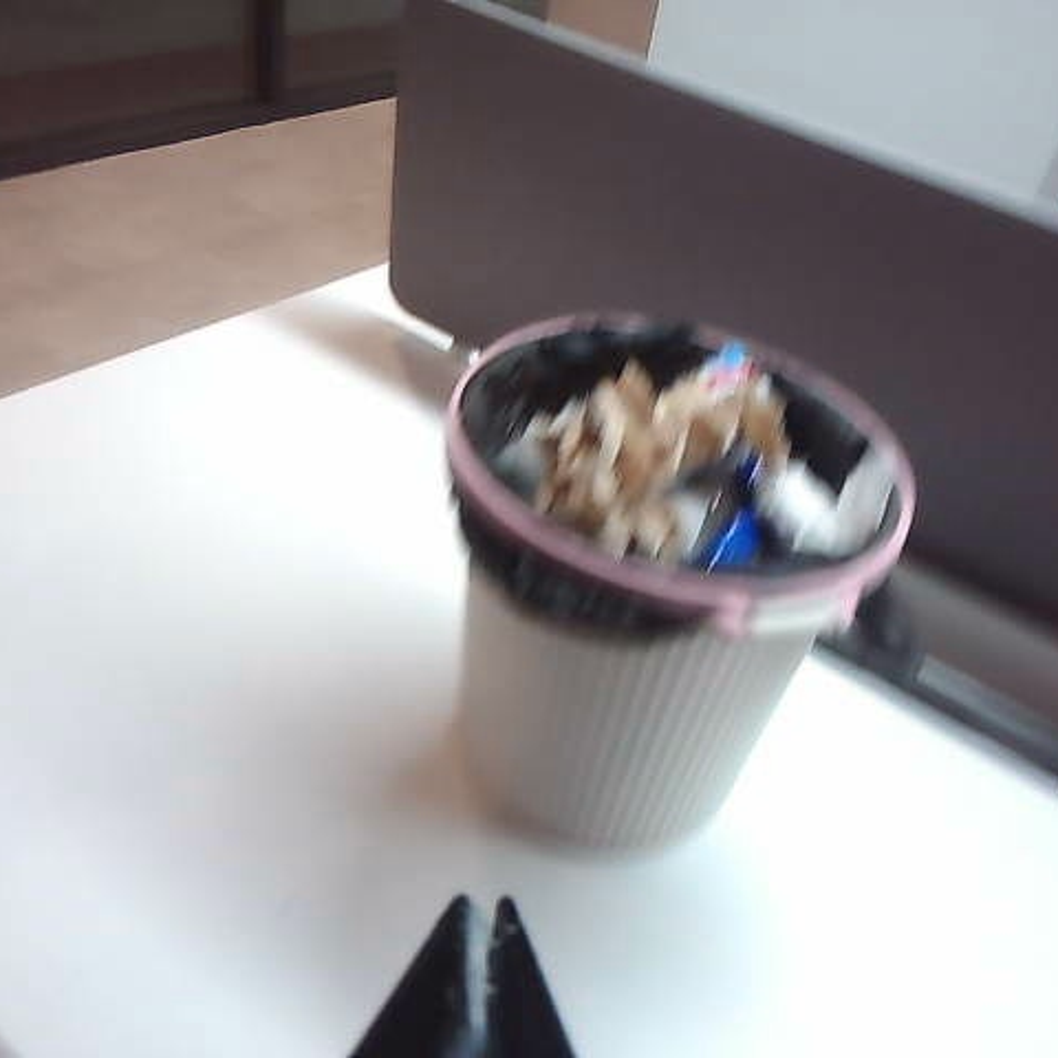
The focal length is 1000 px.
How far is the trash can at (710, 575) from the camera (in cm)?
50.6
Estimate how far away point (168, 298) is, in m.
2.54
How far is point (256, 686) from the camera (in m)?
0.69
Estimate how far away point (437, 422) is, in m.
0.98
